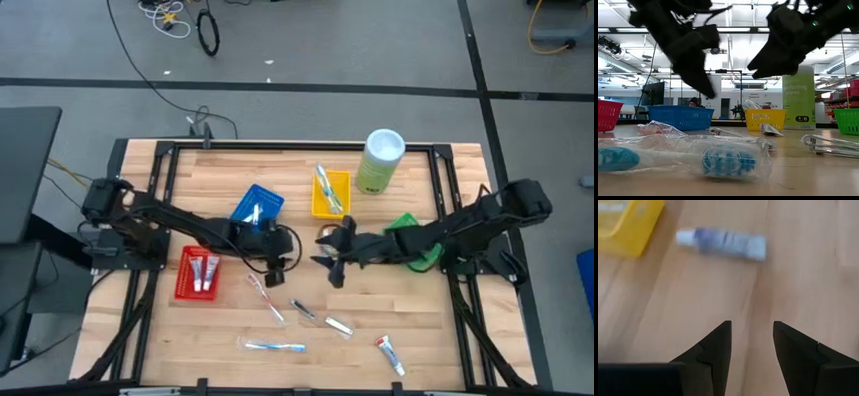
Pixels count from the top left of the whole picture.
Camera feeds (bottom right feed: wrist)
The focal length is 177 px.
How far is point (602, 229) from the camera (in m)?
0.206
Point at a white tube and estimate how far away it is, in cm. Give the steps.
Location: (722, 242)
Edges: (676, 235), (766, 248)
Size in pixels = sqrt((766 - 676)^2 + (248 - 235)^2) = 91 px
Physical size: about 10.2 cm
Distance = focal length * physical size / size in pixels = 177 * 10.2 / 91 = 19.8 cm
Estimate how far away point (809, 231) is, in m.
0.218
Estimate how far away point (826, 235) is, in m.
0.216
